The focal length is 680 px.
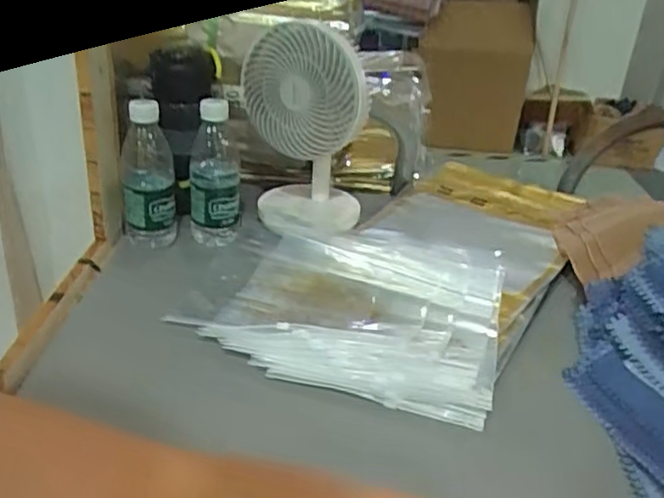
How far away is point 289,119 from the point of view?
32.16 inches

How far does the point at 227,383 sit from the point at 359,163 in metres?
0.486

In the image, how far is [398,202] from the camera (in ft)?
3.080

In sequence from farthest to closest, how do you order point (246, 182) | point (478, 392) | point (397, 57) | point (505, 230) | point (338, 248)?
point (397, 57) > point (246, 182) > point (505, 230) > point (338, 248) > point (478, 392)

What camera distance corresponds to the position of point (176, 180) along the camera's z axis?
838 mm

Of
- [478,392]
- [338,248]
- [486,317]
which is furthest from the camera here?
[338,248]

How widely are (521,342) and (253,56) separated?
0.434 m

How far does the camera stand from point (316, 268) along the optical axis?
2.525ft

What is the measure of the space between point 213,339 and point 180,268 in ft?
0.544

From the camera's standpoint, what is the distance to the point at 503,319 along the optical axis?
0.712m

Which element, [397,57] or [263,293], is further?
[397,57]

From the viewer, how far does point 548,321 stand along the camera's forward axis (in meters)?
0.718

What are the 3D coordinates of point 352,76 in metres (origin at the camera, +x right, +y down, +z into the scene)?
(0.024, -0.198, 0.778)

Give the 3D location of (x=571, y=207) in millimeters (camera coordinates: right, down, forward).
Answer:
(322, -55, 908)

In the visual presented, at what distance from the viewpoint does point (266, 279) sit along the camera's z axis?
0.744 metres

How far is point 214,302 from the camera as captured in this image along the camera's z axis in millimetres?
707

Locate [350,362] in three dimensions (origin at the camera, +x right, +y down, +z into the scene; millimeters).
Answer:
(16, 100, 595)

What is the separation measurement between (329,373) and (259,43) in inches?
15.42

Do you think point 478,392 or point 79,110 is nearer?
point 478,392

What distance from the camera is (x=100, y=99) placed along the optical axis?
79.4 cm

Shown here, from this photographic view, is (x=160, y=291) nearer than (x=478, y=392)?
No

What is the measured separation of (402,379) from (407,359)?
0.70 inches

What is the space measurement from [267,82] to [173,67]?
0.108 meters
